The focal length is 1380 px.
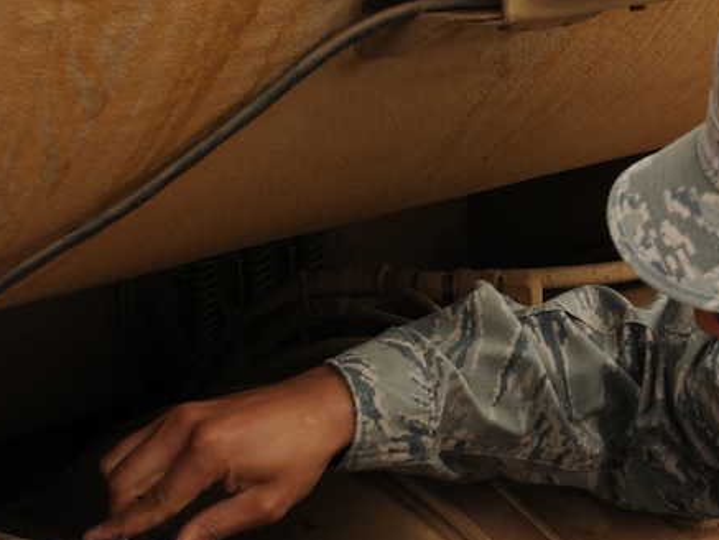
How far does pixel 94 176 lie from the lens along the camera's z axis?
3.21 feet

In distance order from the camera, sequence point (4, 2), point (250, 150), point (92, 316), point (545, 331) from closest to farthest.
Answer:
point (4, 2)
point (250, 150)
point (545, 331)
point (92, 316)

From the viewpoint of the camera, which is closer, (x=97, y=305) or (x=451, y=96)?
(x=451, y=96)

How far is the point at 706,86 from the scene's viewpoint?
1611mm

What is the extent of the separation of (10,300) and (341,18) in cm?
40

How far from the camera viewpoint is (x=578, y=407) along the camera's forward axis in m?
1.38

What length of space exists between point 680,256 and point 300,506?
2.33 ft

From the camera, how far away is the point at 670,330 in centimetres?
141

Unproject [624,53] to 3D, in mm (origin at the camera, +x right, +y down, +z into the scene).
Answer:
(266, -217, 1371)

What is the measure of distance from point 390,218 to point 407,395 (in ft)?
3.21

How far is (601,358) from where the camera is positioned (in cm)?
139

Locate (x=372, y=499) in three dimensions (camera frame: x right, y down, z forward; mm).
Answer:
(14, 245, 1472)

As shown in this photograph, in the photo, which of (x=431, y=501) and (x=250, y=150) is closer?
(x=250, y=150)

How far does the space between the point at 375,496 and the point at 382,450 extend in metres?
0.20

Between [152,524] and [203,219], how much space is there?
268mm

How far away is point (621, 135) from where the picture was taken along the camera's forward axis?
163cm

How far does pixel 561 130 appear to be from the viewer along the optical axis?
1.47 m

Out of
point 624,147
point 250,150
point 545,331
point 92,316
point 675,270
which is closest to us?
point 675,270

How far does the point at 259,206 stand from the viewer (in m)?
1.25

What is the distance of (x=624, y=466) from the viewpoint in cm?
147

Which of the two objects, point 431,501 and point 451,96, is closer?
point 451,96

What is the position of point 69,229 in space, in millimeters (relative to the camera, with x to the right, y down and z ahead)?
(-215, -30, 1035)

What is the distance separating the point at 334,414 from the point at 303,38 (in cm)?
40
